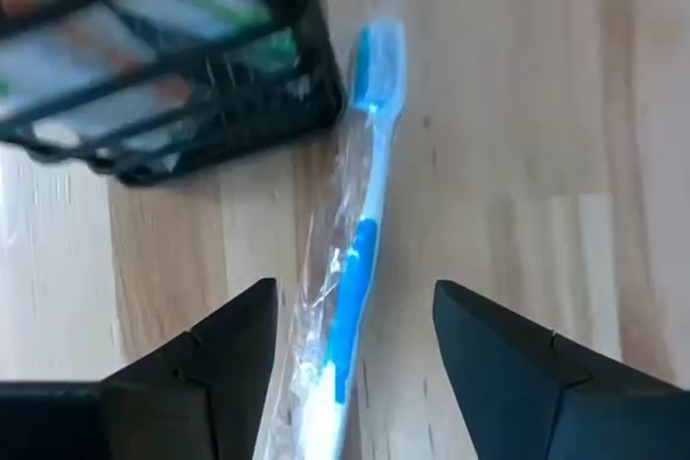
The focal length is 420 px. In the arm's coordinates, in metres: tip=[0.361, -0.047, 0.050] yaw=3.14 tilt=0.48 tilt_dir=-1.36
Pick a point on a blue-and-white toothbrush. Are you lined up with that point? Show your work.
Blue-and-white toothbrush: pixel (355, 256)
Going straight down, the gripper lands at: (357, 302)
Gap right in the picture ≈ -0.001 m
Gap up in the picture ≈ 0.015 m
Picture right, in the arm's axes = (cos(yaw), sin(yaw)) = (cos(3.14), sin(3.14)) = (-1.000, 0.002)
Picture up, in the arm's axes = (-sin(yaw), cos(yaw)) = (-0.002, -1.000)
Move = gap right × picture right + gap up × picture up = -0.001 × (-1.000, 0.002) + 0.015 × (-0.002, -1.000) = (0.001, -0.015) m
Goal = tip + move = (0.361, -0.047) + (0.001, -0.015) = (0.362, -0.062) m
Length of the move = √(0.001² + (-0.015)²) = 0.015 m
Lined up (within 0.02 m)? 0.015 < 0.02, so yes
